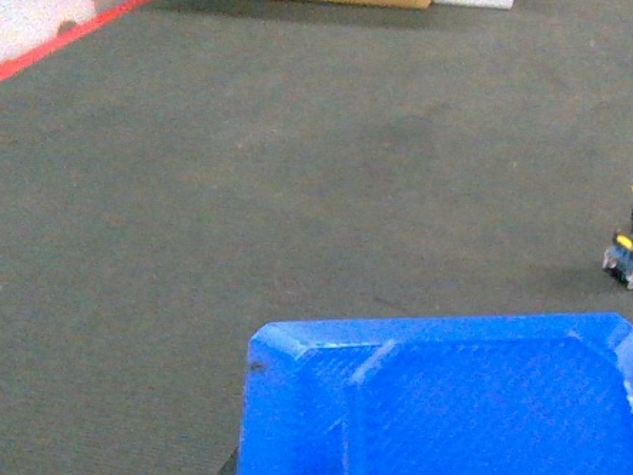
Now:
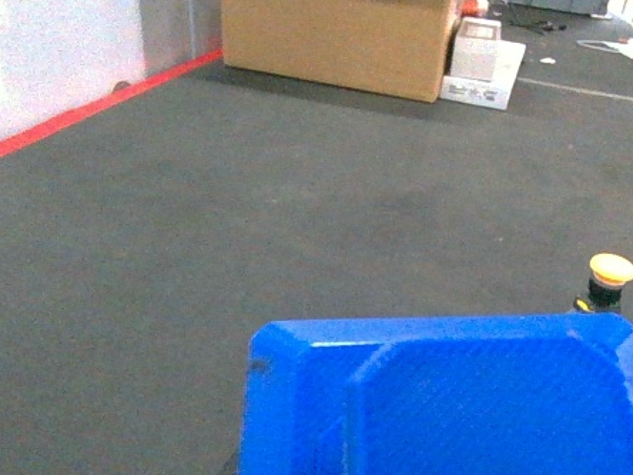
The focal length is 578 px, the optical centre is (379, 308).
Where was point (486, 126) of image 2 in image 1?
[490, 29]
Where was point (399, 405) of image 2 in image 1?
moved
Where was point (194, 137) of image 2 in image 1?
[149, 78]
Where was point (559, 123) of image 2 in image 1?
[576, 17]
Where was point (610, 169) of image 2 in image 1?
out of view
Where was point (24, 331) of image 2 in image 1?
out of view
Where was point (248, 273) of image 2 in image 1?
[209, 238]
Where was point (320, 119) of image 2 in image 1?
[295, 41]
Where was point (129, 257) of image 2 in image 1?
[65, 233]
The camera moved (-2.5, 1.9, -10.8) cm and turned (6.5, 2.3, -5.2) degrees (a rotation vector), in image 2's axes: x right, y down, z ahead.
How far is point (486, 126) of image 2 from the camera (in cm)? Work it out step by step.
Match in image 1: (490, 29)
Lens distortion: small
With the camera's turn undone = (490, 29) rotated by (-6.5, -2.3, 5.2) degrees = (482, 117)
Disparity in y = 117 − 126 = -9 px, too small to triangulate
Depth ≈ 109.9 cm
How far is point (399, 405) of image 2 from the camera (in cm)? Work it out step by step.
Match in image 1: it moved, so can't triangulate
Depth ≈ 6.3 cm
